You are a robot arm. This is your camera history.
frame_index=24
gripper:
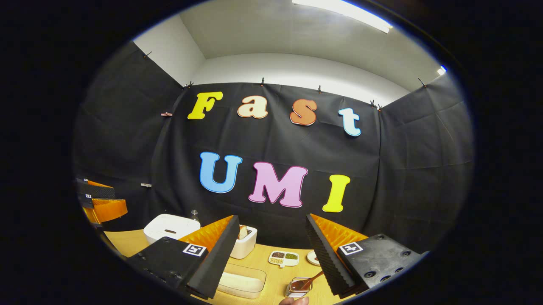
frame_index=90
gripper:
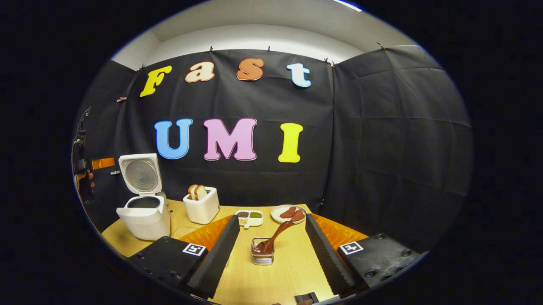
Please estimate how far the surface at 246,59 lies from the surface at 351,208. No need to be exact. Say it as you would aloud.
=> one thousand four hundred sixty-eight millimetres
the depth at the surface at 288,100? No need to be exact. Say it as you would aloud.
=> eight hundred ninety-five millimetres
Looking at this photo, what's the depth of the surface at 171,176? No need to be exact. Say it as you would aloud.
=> seven hundred eighty-eight millimetres
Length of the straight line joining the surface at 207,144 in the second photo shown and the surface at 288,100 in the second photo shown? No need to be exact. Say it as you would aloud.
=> six hundred fifty-nine millimetres
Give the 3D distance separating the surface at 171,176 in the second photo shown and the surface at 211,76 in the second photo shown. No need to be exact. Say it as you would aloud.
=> eight hundred eighty-two millimetres
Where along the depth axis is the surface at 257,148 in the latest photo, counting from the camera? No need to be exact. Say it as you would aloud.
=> eight hundred eighty-six millimetres
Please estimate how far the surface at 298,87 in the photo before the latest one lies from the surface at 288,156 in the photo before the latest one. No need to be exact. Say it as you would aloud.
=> seven hundred twenty-six millimetres
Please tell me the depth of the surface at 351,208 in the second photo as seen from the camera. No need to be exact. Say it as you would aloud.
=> seven hundred forty-three millimetres
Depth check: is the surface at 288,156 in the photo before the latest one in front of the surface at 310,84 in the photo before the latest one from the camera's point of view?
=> yes
